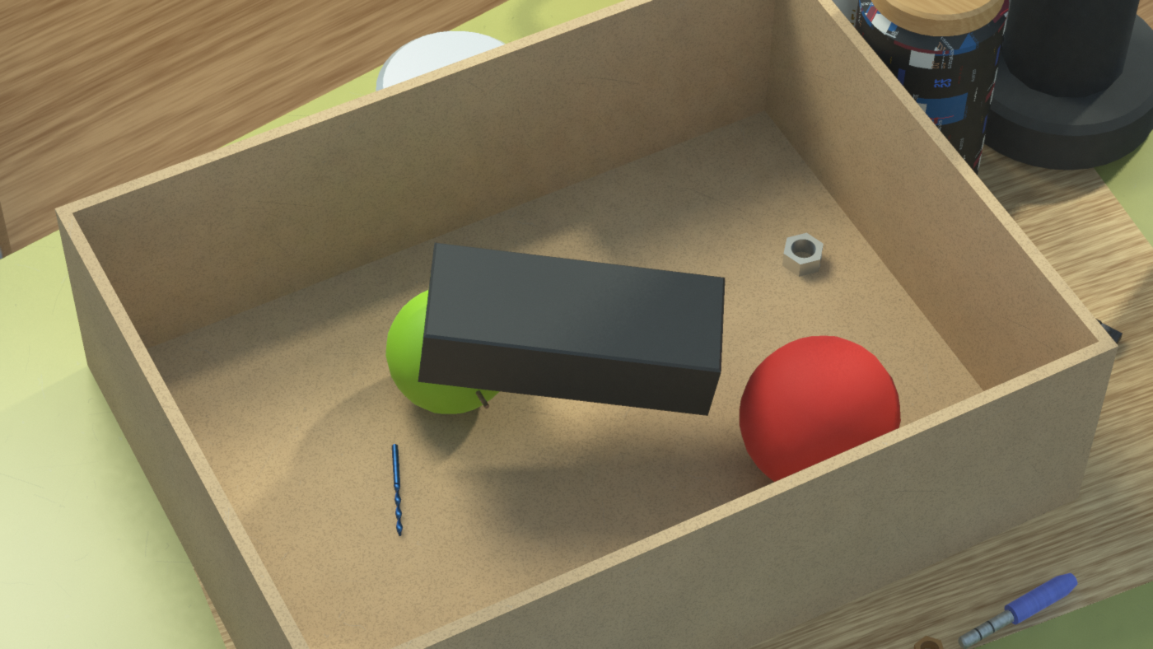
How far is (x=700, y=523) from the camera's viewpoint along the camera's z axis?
1.178 m

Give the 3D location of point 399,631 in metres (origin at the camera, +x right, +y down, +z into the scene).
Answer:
(-0.083, 0.144, 1.279)

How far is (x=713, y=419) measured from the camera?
1359 mm

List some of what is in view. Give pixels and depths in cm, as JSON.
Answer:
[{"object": "plug", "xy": [1022, 608], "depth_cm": 128.3}, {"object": "nut", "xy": [802, 245], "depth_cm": 142.6}]

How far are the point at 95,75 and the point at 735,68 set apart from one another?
4.234 ft

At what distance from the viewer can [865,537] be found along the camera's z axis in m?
1.256

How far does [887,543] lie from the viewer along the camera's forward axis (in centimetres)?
127.2

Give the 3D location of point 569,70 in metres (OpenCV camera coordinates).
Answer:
(-0.004, -0.129, 1.388)

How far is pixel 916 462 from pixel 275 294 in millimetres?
363

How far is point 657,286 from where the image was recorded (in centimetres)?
128.9

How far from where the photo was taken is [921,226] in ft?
4.490

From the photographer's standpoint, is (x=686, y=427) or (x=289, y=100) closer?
(x=686, y=427)

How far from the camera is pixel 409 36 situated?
8.712 ft

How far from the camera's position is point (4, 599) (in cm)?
129.2

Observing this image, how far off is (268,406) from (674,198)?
249mm

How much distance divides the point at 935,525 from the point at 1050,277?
128 millimetres

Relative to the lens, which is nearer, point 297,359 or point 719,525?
point 719,525

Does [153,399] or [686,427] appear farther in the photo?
[686,427]
